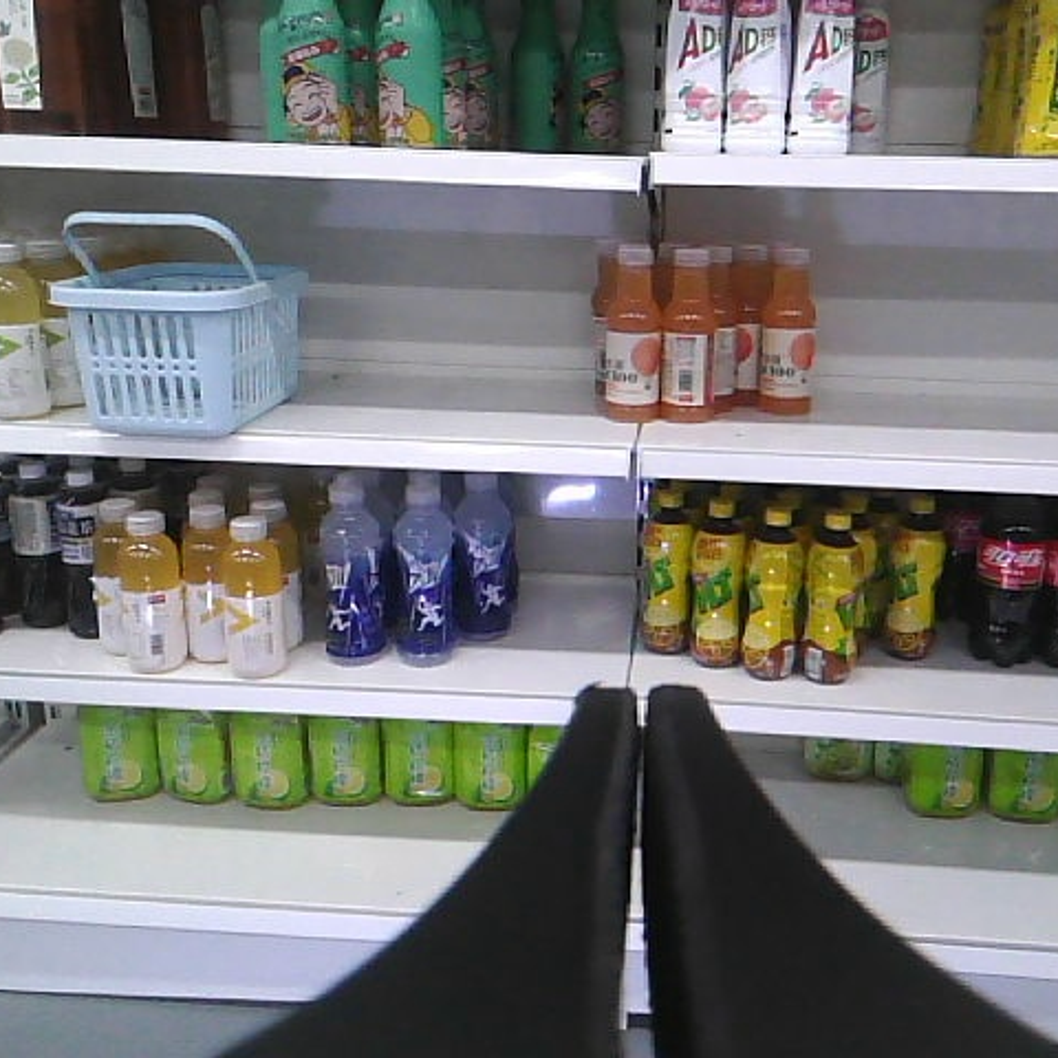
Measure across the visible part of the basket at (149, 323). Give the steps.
Actual span ~ 24.5 cm
Edge pixels: (70, 322), (295, 327)
Span in pixels = sqrt((295 - 70)**2 + (327 - 322)**2) = 225 px
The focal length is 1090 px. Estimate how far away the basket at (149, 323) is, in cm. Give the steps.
Depth = focal length * actual span / span in pixels = 1090 * 24.5 / 225 = 118.7 cm
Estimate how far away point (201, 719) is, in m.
1.197
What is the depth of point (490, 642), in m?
1.168
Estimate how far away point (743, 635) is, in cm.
109.1
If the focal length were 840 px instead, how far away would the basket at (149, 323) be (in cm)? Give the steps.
Depth = focal length * actual span / span in pixels = 840 * 24.5 / 225 = 91.5 cm
